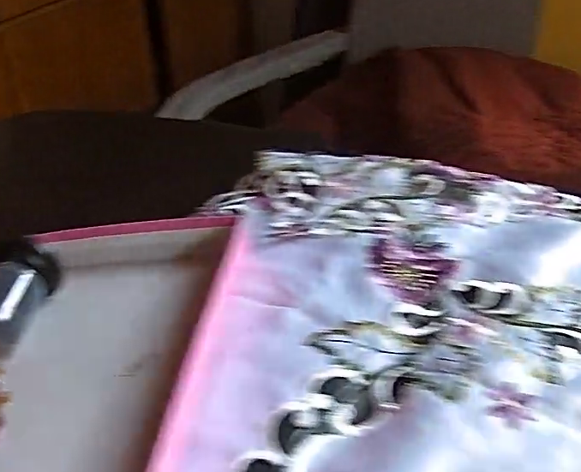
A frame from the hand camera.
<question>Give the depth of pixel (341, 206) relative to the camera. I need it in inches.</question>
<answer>roughly 16.0 in</answer>
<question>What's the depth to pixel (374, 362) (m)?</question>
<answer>roughly 0.279 m</answer>
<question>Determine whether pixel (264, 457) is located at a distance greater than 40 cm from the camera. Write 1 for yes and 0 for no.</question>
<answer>0</answer>
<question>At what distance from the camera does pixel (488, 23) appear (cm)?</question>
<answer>roughly 84.4 cm</answer>
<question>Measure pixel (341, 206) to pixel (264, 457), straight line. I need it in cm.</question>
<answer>roughly 22.1 cm</answer>
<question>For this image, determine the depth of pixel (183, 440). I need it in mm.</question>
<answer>roughly 236 mm</answer>
